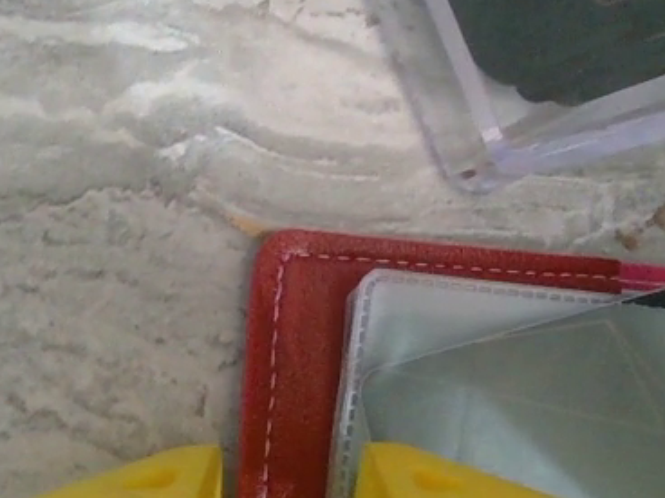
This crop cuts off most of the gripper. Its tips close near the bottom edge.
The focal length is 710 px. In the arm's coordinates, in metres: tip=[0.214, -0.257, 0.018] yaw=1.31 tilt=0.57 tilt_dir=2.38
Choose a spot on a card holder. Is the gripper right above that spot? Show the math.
Card holder: at (302, 379)
Where the gripper would land: (287, 477)
Offset right in the picture ≈ 0.003 m
Offset up in the picture ≈ 0.013 m
Picture right, in the arm's axes = (cos(yaw), sin(yaw)) = (cos(1.31), sin(1.31)) = (0.258, 0.966)
Picture up, in the arm's axes = (-sin(yaw), cos(yaw)) = (-0.966, 0.258)
Move = offset right × picture right + offset up × picture up = 0.003 × (0.258, 0.966) + 0.013 × (-0.966, 0.258) = (-0.012, 0.006) m
New position = tip + move = (0.214, -0.257) + (-0.012, 0.006) = (0.202, -0.251) m
Distance to move = √((-0.012)² + 0.006²) = 0.013 m
Lined up (within 0.02 m)? 0.013 < 0.02, so yes
